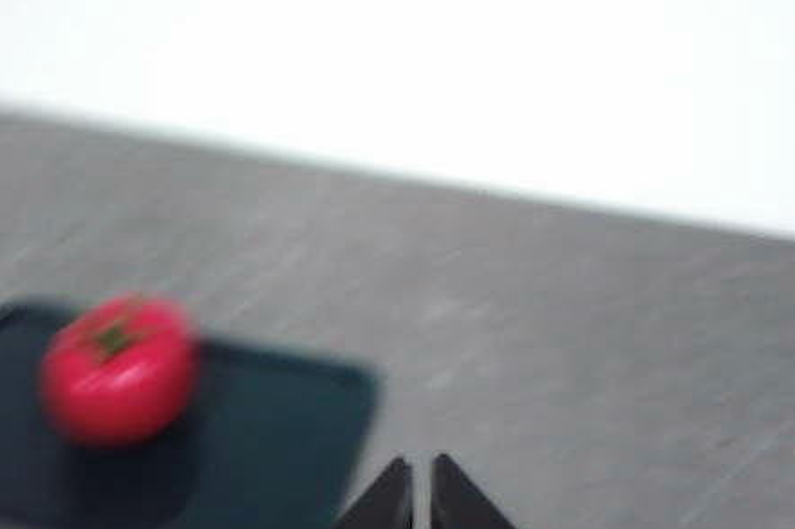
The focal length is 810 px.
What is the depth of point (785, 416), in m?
0.54
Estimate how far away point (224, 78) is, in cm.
76.5
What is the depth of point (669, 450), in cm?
50.8
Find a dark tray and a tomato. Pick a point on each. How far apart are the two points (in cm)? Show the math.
Dark tray: at (241, 488), depth ≈ 44.9 cm
Tomato: at (116, 380), depth ≈ 43.1 cm
Difference in the image plane ≈ 8.7 cm
Depth difference = 44.9 - 43.1 = 1.8 cm
Straight-line distance = √(difference in the image plane² + depth difference²) = √(8.7² + 1.8²) = 8.9 cm
